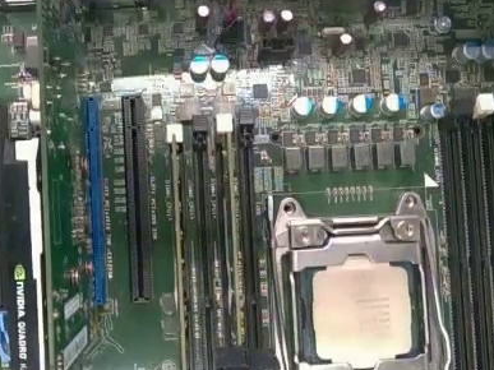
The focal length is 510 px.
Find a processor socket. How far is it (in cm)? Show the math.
Pixel: (361, 338)
Edges: (274, 311), (440, 304)
Size in the image = √((440 - 274)² + (311 - 304)²) = 166 px
Physical size ≈ 7.5 cm
Distance from the camera = focal length · physical size / size in the image = 510 · 7.5 / 166 = 23.0 cm
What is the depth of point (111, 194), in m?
0.23
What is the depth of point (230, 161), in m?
0.23
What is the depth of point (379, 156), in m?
0.23
